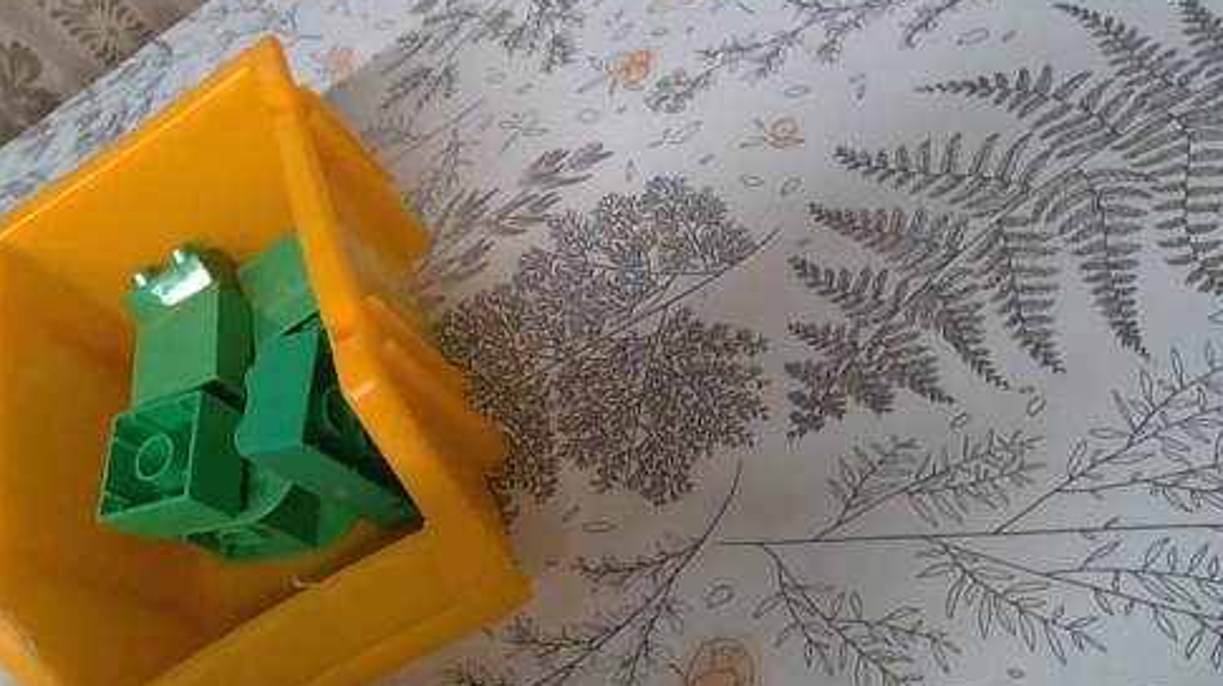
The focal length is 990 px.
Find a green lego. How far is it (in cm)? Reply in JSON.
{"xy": [172, 475], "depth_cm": 26.2}
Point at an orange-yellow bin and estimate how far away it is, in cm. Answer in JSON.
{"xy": [112, 626], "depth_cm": 26.2}
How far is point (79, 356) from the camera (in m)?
0.312
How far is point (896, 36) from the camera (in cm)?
29.5
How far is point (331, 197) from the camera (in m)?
0.256
